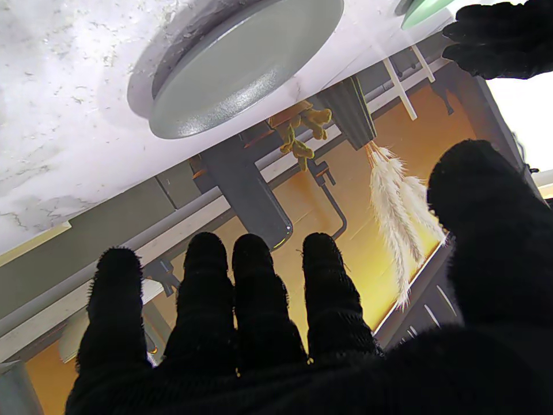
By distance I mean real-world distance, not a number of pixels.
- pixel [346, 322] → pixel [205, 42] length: 17 cm
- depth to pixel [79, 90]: 17 cm
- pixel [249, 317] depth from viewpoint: 11 cm
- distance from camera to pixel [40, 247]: 42 cm
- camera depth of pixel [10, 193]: 23 cm
